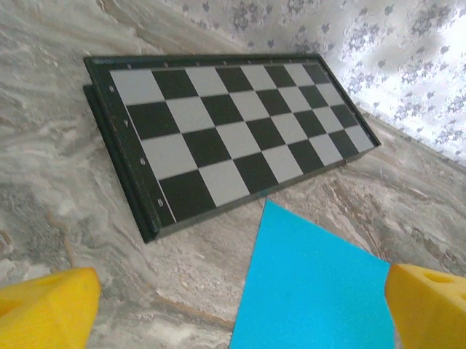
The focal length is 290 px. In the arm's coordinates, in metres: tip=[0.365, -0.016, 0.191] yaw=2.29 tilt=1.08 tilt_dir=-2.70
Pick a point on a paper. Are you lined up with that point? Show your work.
Paper: pixel (320, 291)
Where the gripper would land if it went straight down: (143, 323)
Offset right in the picture ≈ 0.184 m
Offset up in the picture ≈ 0.038 m
Picture right, in the arm's axes = (cos(yaw), sin(yaw)) = (cos(2.29), sin(2.29)) = (-0.659, 0.752)
Picture up, in the arm's axes = (-sin(yaw), cos(yaw)) = (-0.752, -0.659)
Move = offset right * picture right + offset up * picture up = 0.184 * (-0.659, 0.752) + 0.038 * (-0.752, -0.659) = (-0.150, 0.113) m
New position = tip + move = (0.365, -0.016) + (-0.150, 0.113) = (0.215, 0.097) m
Distance to move = sqrt((-0.150)^2 + 0.113^2) = 0.188 m
Lined up (within 0.02 m)? 0.188 >= 0.02, so no
